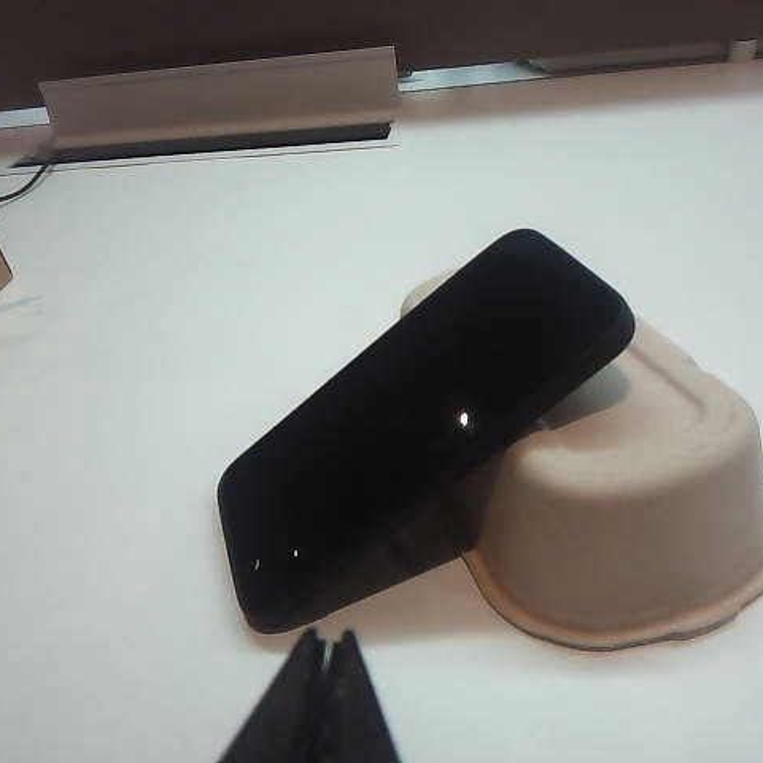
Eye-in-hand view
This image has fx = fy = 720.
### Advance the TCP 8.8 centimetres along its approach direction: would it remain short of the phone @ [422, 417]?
Yes

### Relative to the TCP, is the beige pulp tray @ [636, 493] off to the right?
Yes

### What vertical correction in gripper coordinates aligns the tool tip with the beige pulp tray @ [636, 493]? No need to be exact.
Down: 6 centimetres

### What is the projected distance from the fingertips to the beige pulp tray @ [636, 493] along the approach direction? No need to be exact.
10 centimetres

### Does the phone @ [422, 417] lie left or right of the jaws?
Right

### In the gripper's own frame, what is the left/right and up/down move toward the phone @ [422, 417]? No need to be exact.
Right: 1 centimetre, down: 6 centimetres

